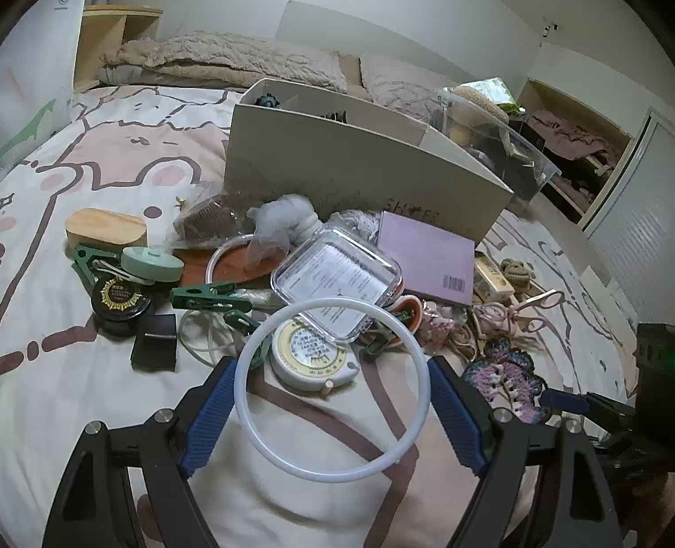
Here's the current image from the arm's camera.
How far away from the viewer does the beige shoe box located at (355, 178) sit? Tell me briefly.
Roughly 23.4 cm from the viewpoint.
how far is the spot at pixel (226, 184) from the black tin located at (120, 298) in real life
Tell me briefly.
~13.2 cm
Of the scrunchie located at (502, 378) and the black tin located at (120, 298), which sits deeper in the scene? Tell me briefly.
The scrunchie is the more distant one.
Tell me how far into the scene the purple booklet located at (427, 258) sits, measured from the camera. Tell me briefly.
Approximately 22.7 cm.
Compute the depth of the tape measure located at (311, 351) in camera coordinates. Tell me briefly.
About 16.7 cm from the camera.
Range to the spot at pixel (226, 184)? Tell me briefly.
Estimated at 21.8 cm.
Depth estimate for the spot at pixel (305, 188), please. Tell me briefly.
23.5 cm.
